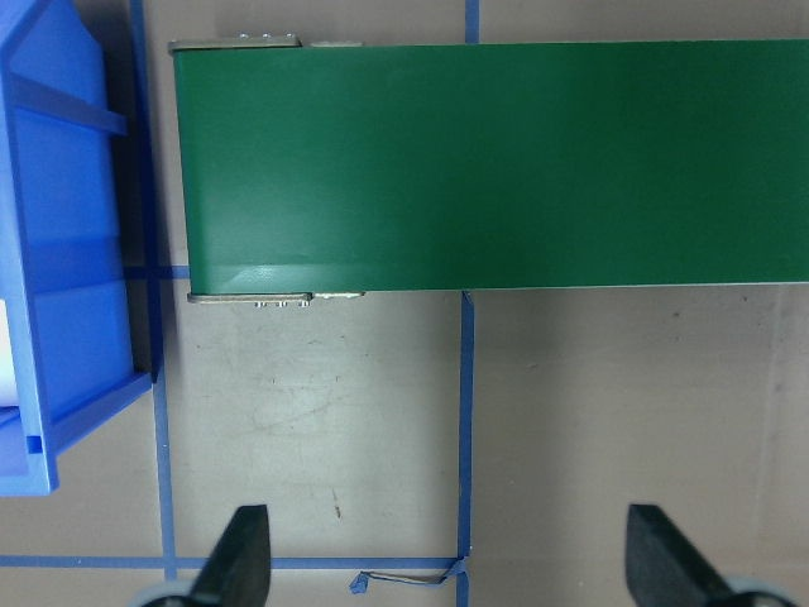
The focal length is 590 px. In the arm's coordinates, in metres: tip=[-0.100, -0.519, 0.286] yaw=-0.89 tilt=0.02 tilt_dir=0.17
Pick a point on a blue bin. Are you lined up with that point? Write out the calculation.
Blue bin: at (68, 376)
Spot straight below the gripper: (423, 343)
Gap right in the image ≈ -0.222 m
Gap up in the image ≈ -0.002 m
Image right, in the arm's axes = (cos(yaw), sin(yaw)) = (cos(-0.89), sin(-0.89)) = (0.629, -0.777)
Image up, in the arm's axes = (-sin(yaw), cos(yaw)) = (0.777, 0.629)
Move = gap right * image right + gap up * image up = -0.222 * (0.629, -0.777) + (-0.002) * (0.777, 0.629) = (-0.141, 0.171) m
Goal = tip + move = (-0.100, -0.519) + (-0.141, 0.171) = (-0.241, -0.348) m
Distance to move = sqrt((-0.141)^2 + 0.171^2) = 0.222 m
Lined up (within 0.02 m)? 0.222 >= 0.02, so no
